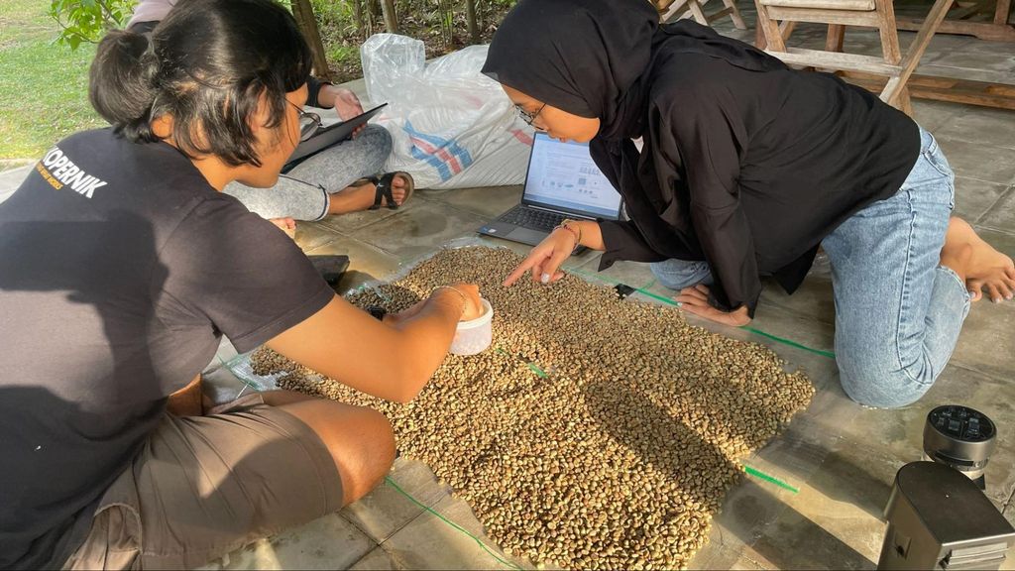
Between the surface at column 480, row 101 and the laptop seen at column 556, row 193, the distance is 37 cm.
The range from the camera to the laptop seen at column 556, row 193 is 201 cm.
Looking at the black sensor device seen at column 960, row 440 and the tablet seen at column 332, row 134, the one further back is the tablet.
The range from the camera to the plastic bag seen at column 444, row 115 is 225 cm.
Along the camera's viewing axis, the surface at column 177, row 44 is 110 cm out.
Along the camera's viewing axis, the surface at column 96, row 384 is 110 cm out.
The distance from the camera to the surface at column 570, row 383 is 153 cm.
